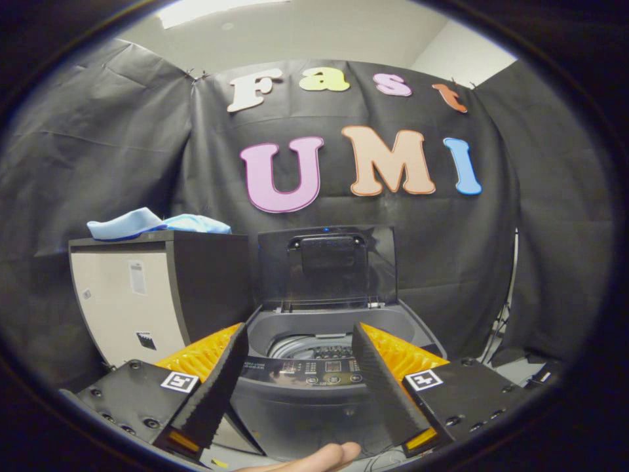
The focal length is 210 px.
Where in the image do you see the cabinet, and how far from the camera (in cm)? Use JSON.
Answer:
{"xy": [143, 295], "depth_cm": 23.5}

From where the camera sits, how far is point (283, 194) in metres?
0.75

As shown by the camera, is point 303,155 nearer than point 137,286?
No

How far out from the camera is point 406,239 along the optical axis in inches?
29.29

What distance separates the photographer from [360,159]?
72.8 cm

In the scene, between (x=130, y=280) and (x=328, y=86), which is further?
(x=328, y=86)

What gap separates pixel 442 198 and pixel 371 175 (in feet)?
1.03

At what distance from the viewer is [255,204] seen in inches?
29.66

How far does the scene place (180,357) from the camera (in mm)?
80

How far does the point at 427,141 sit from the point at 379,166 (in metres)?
0.29

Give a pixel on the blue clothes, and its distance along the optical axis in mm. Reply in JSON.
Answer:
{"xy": [156, 223], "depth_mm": 255}

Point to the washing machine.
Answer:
(316, 387)

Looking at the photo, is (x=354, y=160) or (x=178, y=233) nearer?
(x=178, y=233)

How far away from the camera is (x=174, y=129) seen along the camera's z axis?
70.8 cm

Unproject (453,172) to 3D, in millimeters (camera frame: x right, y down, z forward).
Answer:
(588, -314, 731)

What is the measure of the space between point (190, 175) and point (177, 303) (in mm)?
764

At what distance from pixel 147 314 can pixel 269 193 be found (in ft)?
2.00

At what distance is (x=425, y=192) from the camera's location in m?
0.73

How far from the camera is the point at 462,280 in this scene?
29.37 inches

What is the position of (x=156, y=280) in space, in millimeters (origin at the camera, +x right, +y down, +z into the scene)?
(-220, 68, 234)
